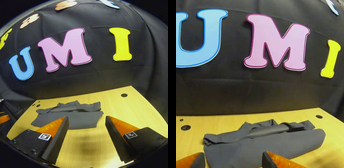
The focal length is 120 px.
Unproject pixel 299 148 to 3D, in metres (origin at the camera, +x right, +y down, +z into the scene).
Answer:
(0.172, 0.271, 0.379)

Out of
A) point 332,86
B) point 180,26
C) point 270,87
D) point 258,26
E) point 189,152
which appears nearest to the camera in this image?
point 189,152

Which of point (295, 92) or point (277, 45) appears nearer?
point (277, 45)

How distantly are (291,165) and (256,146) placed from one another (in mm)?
324

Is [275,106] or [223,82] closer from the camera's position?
[223,82]

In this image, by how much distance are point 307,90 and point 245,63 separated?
17.84 inches

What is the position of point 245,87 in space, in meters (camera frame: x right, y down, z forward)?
(-0.071, 0.018, 0.594)

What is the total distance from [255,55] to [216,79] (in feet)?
0.72

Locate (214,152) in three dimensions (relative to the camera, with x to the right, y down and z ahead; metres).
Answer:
(-0.149, 0.271, 0.326)

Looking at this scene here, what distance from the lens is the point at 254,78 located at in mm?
590

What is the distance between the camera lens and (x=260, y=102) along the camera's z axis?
2.184ft

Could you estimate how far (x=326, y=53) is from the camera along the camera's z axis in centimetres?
69.0

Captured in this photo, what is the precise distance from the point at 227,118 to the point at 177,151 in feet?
1.11

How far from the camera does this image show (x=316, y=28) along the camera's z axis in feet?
2.01

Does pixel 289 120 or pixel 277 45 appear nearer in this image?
pixel 277 45

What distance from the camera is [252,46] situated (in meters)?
0.53

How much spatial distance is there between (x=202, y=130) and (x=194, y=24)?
1.843ft

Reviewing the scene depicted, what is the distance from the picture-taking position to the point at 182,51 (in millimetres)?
415

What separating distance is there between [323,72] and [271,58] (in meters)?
0.41

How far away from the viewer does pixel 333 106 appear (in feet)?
2.82

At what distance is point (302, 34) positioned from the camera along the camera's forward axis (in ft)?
1.94

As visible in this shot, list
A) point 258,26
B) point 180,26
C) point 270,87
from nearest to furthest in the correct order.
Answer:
point 180,26
point 258,26
point 270,87

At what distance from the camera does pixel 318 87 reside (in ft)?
2.51
